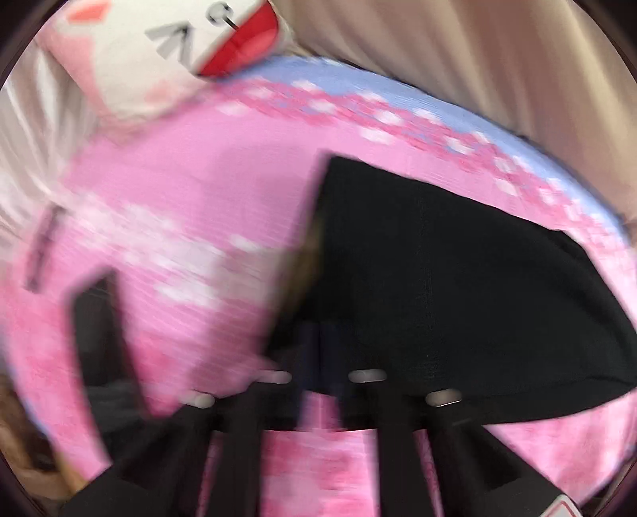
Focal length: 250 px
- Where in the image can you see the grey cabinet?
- I don't see any grey cabinet in this image.
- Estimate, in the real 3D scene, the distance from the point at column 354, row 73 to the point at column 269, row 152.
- 279 mm
